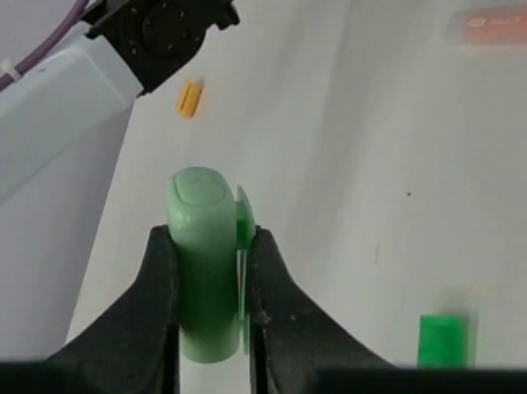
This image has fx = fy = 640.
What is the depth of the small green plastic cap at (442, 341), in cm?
34.6
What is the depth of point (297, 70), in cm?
58.3
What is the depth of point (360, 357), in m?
0.080
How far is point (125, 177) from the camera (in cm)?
84.0
